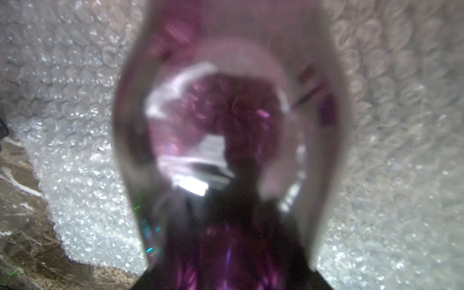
Measured sideways from the fingers, the position of the bubble wrap @ (394, 243) is 3.6in right.
In camera coordinates, the bubble wrap @ (394, 243) has a depth of 3.7in.
